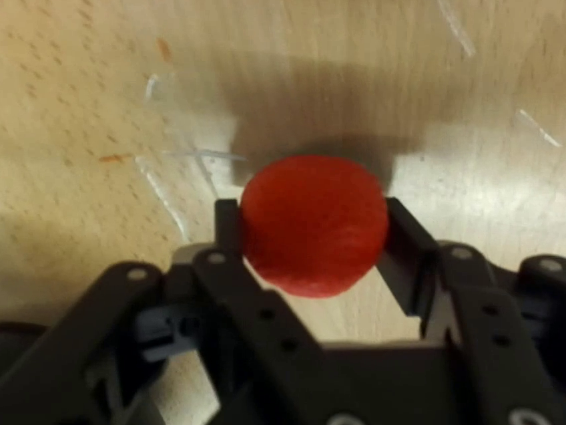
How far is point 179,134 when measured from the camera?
0.16 metres

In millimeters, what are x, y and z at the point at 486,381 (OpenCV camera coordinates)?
(31, 26, 78)

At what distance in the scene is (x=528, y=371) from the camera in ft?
0.27

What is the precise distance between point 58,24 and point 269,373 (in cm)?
12.0

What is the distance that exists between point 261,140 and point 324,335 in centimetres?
10.4

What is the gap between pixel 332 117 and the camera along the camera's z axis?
0.507 feet

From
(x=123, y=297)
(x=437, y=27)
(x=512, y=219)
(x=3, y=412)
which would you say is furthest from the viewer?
(x=512, y=219)

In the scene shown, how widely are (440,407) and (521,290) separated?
5.5cm

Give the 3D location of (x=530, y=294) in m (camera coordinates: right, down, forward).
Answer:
(0.058, 0.019, 0.122)

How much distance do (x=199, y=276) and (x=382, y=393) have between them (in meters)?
0.05

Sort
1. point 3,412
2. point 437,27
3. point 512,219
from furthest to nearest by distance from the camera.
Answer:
point 512,219
point 437,27
point 3,412

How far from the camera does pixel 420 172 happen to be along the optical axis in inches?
6.51

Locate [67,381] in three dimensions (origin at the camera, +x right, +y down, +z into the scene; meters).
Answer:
(-0.036, 0.029, 0.079)

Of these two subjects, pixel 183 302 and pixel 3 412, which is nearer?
pixel 3 412

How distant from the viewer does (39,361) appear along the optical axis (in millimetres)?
83

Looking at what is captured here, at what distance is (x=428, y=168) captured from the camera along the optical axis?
16.5 cm

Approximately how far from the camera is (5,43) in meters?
0.14

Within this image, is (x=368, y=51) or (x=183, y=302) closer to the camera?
(x=183, y=302)

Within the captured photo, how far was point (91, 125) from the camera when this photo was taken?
0.526 ft

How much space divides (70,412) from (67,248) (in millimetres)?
138

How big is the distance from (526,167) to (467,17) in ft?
0.18

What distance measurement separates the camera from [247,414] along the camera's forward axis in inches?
3.05

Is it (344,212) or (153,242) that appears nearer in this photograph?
(344,212)
